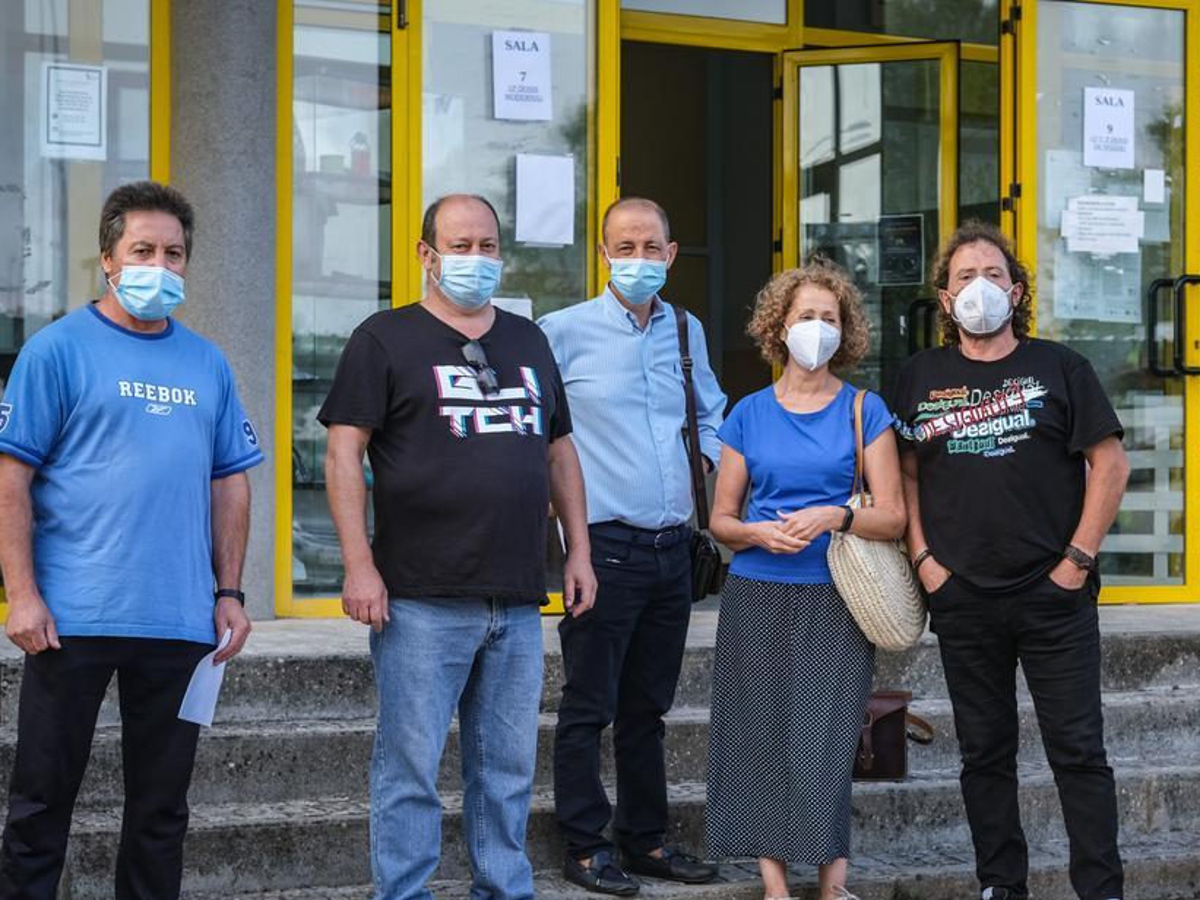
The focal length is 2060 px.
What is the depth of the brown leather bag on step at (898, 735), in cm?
636.7
